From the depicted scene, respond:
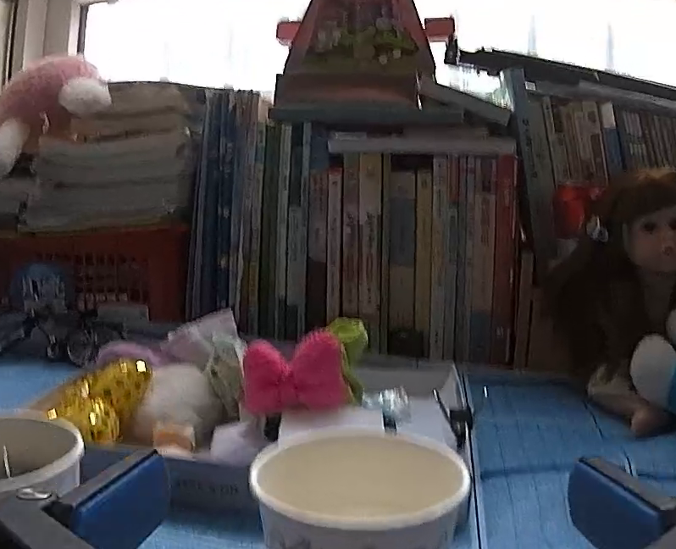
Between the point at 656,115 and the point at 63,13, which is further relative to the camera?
the point at 63,13

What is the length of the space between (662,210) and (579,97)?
21.1cm

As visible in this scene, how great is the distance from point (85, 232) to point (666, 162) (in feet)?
2.23

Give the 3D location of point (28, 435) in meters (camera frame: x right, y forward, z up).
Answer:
(-0.136, 0.246, -0.068)

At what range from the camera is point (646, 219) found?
1.722ft

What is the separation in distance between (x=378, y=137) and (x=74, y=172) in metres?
0.35

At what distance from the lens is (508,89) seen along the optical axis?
26.41 inches

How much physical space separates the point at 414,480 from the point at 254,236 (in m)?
0.50

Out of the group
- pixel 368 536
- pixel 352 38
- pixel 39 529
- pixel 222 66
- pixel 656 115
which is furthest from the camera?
pixel 222 66

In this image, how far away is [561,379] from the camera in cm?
60.4

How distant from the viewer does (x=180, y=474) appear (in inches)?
13.37

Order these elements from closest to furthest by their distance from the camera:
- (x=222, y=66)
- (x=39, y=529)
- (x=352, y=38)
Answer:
(x=39, y=529) → (x=352, y=38) → (x=222, y=66)

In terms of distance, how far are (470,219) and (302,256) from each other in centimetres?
19.1

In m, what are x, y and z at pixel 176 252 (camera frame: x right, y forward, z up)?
(-0.180, 0.689, 0.025)

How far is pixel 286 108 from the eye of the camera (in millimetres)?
687

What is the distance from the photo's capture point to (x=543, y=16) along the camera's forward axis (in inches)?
31.64

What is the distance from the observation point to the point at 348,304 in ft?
2.34

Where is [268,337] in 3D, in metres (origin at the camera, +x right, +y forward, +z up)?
(-0.080, 0.719, -0.072)

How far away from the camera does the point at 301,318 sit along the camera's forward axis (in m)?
0.72

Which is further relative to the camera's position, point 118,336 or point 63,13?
point 63,13

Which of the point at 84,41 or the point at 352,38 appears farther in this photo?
the point at 84,41

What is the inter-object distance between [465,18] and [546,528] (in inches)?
28.35

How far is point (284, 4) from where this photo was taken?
2.891 ft
